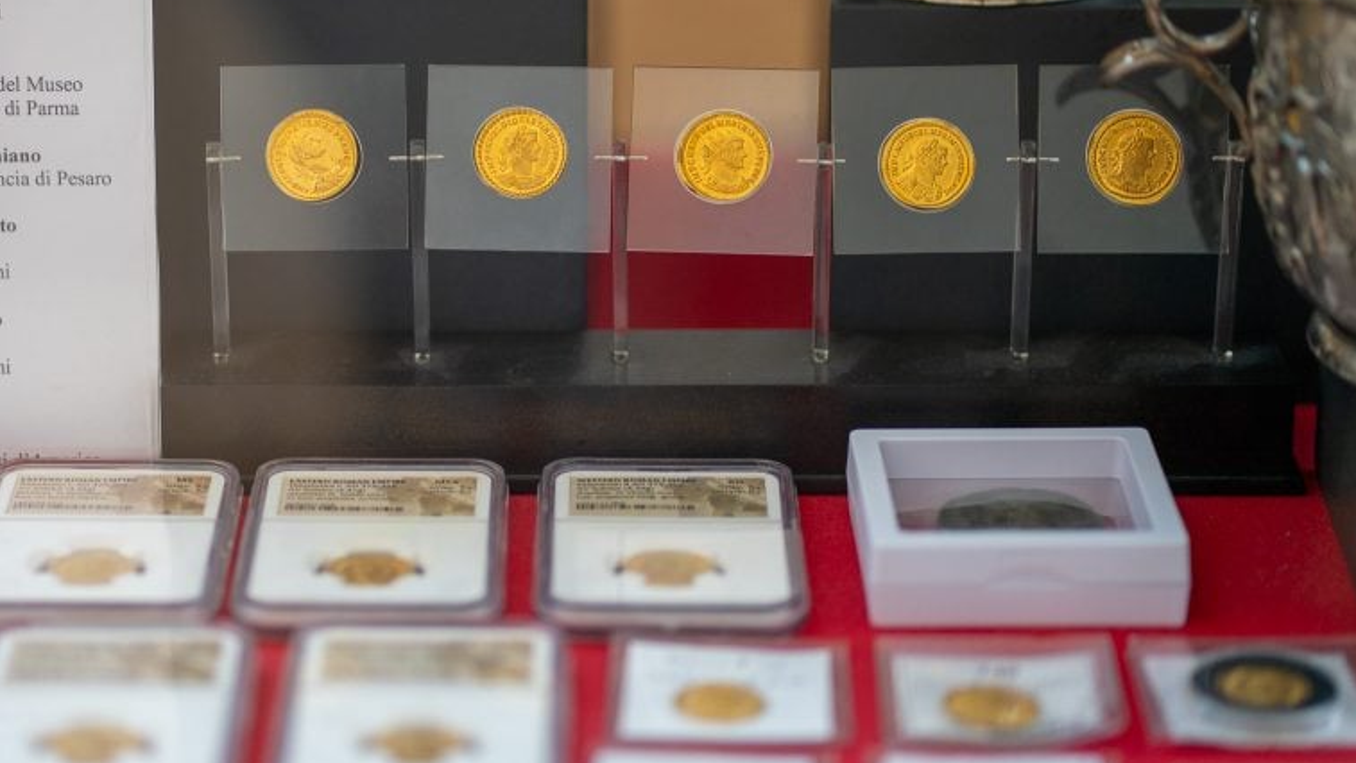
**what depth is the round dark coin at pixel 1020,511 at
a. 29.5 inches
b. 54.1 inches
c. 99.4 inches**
a

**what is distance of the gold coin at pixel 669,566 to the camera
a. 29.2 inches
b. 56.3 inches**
a

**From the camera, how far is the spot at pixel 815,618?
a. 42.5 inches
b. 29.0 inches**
b

